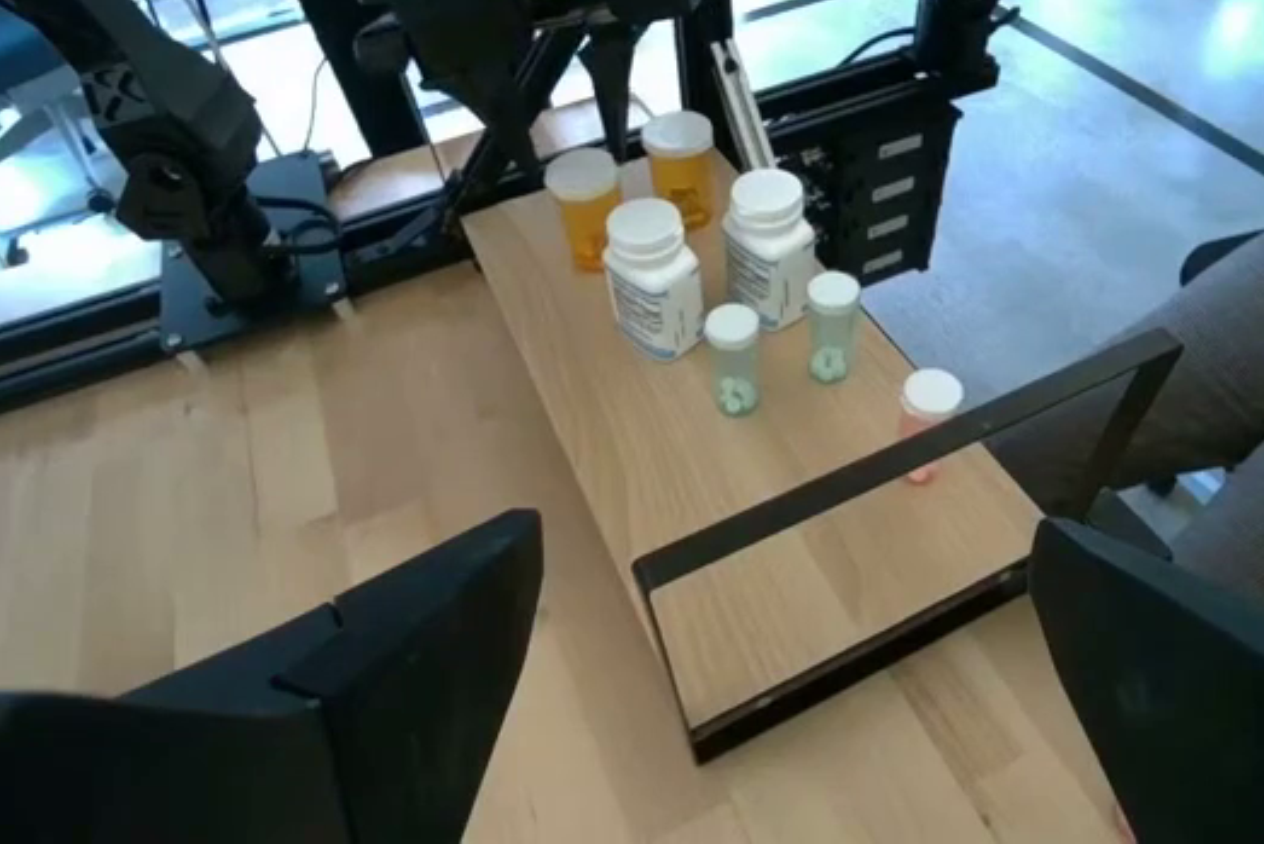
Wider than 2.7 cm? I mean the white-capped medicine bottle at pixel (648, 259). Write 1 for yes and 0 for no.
1
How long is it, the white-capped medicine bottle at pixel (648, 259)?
9.0 cm
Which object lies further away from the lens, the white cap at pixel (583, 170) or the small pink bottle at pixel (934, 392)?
the white cap
